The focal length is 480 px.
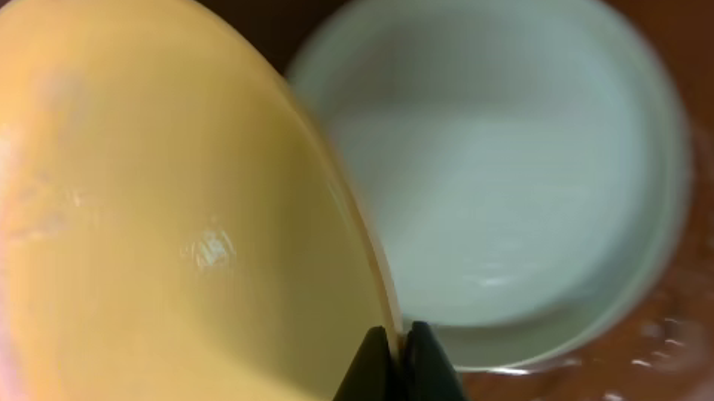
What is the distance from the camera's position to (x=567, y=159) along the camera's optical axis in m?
0.22

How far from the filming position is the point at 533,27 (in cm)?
22.4

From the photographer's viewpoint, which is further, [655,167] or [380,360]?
[655,167]

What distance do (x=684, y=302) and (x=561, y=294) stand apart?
52 mm

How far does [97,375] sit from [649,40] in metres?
0.25

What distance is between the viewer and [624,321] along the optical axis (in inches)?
8.35

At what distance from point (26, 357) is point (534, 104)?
21.4cm

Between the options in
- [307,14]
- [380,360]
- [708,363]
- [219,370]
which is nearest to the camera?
[380,360]

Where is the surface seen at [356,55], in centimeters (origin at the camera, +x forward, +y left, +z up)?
(25.2, 0.0, 7.6)

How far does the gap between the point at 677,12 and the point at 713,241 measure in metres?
0.10

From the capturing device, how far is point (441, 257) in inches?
9.37

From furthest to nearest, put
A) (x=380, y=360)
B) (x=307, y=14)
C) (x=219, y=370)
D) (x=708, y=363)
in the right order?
(x=307, y=14)
(x=708, y=363)
(x=219, y=370)
(x=380, y=360)

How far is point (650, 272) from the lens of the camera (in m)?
0.21

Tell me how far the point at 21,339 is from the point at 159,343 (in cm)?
4.3

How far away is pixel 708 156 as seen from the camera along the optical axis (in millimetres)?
202

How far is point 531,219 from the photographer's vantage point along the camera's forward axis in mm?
225

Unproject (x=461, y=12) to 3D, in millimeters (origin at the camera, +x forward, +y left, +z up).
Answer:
(235, -53, 94)

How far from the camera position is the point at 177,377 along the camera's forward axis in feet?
0.40

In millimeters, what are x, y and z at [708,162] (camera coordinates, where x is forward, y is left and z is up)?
(202, -156, 17)

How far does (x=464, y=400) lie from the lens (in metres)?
0.07

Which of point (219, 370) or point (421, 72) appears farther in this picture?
point (421, 72)

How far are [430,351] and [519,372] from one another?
0.555ft

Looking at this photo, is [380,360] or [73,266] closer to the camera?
[380,360]
